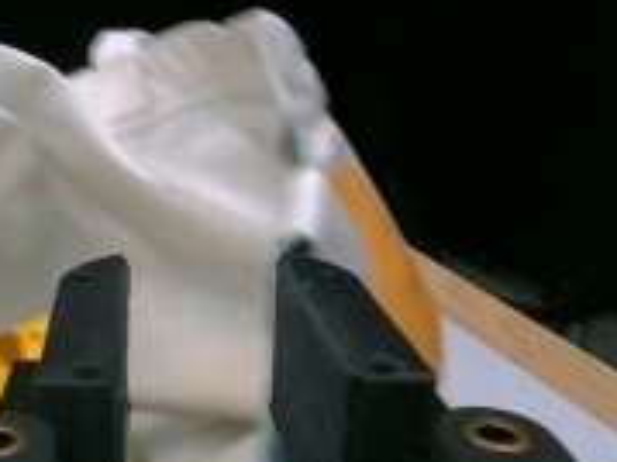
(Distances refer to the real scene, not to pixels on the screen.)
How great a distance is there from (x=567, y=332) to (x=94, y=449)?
167.2 centimetres

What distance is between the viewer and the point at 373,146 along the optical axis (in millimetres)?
1586

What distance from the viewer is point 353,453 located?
0.079 metres

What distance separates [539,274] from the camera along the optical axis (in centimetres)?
172.6

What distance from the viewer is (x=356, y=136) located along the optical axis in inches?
62.30

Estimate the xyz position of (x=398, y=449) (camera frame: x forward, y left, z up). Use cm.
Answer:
(7.9, -0.9, -2.2)

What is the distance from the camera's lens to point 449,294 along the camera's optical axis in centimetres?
55.6

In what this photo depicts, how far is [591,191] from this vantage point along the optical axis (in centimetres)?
160.4

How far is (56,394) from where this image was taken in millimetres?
72

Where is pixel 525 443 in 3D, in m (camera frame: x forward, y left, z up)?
(0.073, -0.019, -0.019)

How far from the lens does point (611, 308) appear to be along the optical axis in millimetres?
1719

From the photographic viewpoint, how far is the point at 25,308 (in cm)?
28.1

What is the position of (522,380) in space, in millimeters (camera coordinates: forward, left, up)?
(455, -117, -85)
